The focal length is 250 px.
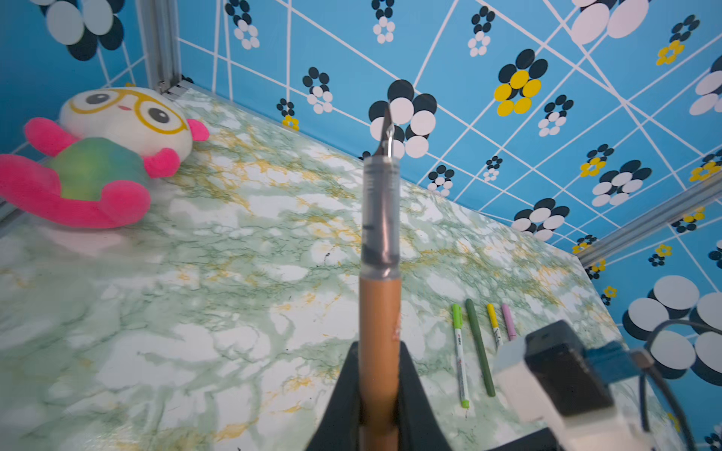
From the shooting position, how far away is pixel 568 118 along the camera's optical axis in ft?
1.797

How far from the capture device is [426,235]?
53.3 centimetres

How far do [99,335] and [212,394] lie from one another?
11.5cm

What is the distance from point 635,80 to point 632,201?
0.347m

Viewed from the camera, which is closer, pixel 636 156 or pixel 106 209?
pixel 106 209

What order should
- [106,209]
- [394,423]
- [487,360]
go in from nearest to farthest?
[394,423] → [106,209] → [487,360]

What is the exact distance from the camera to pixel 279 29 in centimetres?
45.3

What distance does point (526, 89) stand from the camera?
513mm

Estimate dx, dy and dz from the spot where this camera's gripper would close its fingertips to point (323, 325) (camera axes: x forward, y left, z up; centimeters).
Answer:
(23.9, 6.9, -9.3)

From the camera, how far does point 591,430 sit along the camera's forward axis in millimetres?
121

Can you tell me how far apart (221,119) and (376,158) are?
1.699ft

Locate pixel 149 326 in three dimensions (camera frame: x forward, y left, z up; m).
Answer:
(0.256, 0.231, -0.112)

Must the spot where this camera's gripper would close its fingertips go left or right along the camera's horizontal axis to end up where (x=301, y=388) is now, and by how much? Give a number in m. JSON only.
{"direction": "left", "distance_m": 0.084}

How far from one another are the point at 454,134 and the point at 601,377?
517 mm

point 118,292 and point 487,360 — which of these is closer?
point 118,292

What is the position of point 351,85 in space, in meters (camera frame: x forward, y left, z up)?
(0.514, 0.053, 0.235)

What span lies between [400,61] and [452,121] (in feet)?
0.541

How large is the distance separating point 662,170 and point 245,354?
94.5cm

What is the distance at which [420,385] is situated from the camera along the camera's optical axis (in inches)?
2.67

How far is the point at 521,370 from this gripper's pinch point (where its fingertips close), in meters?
0.094

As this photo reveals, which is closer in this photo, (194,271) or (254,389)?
(254,389)

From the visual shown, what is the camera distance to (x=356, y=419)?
0.210 feet

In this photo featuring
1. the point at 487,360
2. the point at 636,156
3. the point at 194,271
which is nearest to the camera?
the point at 194,271

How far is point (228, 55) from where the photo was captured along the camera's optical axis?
1.585ft

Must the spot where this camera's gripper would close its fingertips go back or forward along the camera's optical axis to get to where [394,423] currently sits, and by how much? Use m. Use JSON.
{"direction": "back", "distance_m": 0.032}

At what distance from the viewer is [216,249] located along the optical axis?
329 mm

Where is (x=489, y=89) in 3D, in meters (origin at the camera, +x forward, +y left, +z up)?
(0.515, -0.227, 0.226)
